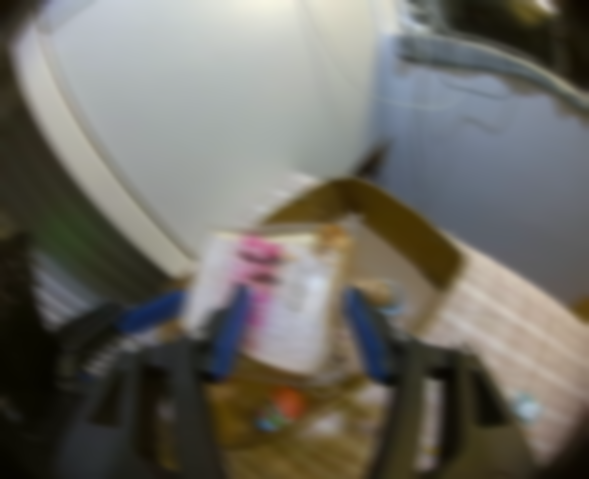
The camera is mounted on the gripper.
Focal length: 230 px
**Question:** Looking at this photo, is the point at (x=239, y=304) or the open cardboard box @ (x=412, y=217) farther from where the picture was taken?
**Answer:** the open cardboard box @ (x=412, y=217)

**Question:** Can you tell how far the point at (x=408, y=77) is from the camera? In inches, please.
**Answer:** 16.8 inches

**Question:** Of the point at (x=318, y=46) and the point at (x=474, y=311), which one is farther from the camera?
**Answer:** the point at (x=318, y=46)

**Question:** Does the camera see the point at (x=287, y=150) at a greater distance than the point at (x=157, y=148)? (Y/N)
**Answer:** Y

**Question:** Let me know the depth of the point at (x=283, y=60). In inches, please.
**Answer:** 10.5 inches

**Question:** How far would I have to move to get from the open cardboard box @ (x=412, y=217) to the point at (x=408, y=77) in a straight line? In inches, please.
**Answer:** 19.0 inches

